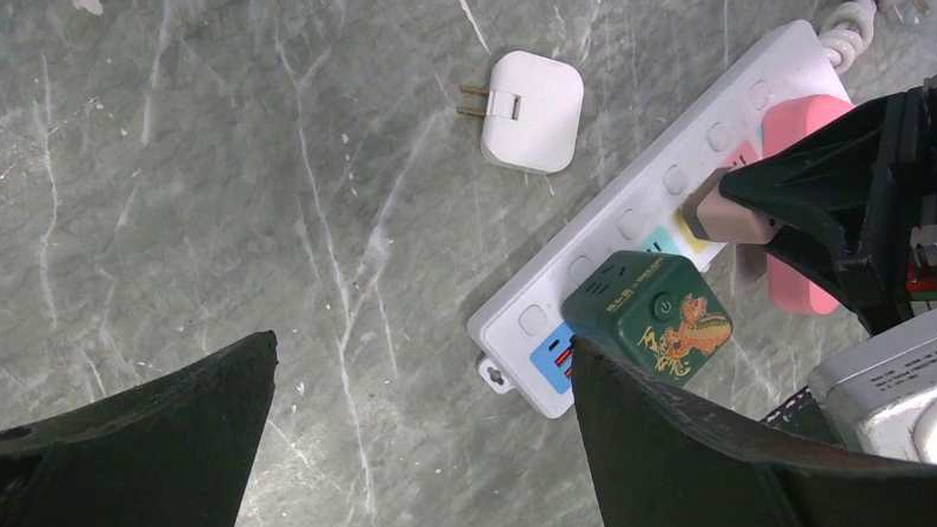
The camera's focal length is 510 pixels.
Q1. If the power strip were pushed directly away from the pink plug, would it move to the left or right in the image?
A1. Left

Q2. After turning this image 90 degrees to the left, is the pink plug in the bottom or top half?
A2. Top

Q3. To slide the brown USB adapter to the nearest side edge of the photo, which way should it move, left or right?
A3. Right

Q4. If a pan meant to centre the brown USB adapter went the wrong way, which edge of the view would the brown USB adapter drift toward, right or left?
A4. Right

Q5. For the power strip to be kept by the crop, which half of the frame should be trimmed off, left or right?
A5. Left

Q6. If a waterline drawn on the image rose steadily from its bottom edge, which of the power strip or the pink plug would it reach first?
A6. The power strip

